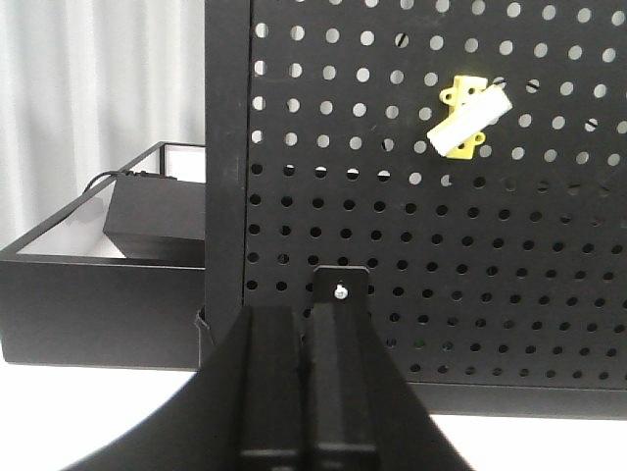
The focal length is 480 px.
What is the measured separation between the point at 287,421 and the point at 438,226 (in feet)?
0.628

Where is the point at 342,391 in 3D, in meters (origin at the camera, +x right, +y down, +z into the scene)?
(0.006, 0.028, 0.076)

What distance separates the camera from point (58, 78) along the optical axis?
2.995ft

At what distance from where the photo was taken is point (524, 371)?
0.914 ft

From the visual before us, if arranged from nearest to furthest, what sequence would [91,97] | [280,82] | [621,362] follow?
1. [280,82]
2. [621,362]
3. [91,97]

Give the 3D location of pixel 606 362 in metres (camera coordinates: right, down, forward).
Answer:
(0.172, 0.084, 0.276)

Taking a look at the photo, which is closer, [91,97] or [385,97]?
[385,97]

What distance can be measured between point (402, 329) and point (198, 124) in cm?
74.0

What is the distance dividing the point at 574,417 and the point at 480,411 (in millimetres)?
57

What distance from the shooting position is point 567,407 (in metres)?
0.285

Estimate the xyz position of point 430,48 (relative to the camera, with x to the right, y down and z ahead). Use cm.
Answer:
(5.7, -7.5, 21.9)

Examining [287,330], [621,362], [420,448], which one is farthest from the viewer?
[621,362]

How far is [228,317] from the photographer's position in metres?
0.260

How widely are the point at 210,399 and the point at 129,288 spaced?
0.764 ft

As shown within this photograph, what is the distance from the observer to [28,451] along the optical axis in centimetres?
25.5

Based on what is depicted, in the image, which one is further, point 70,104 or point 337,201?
point 70,104

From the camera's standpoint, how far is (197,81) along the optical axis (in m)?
0.894

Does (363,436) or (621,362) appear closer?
(363,436)

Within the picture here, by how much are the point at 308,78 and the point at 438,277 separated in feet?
0.403

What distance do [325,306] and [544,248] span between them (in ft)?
0.627

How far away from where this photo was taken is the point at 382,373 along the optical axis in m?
0.082

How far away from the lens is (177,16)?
33.84 inches

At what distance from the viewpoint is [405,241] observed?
252 millimetres
